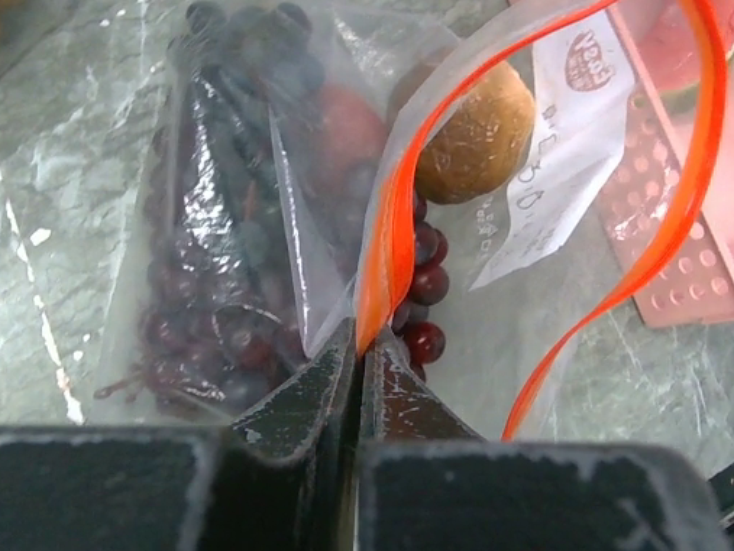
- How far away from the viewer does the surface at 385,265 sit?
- 0.154 meters
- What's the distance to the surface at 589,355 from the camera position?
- 0.327 meters
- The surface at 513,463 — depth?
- 0.035 meters
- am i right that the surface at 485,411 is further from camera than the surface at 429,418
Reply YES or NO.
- YES
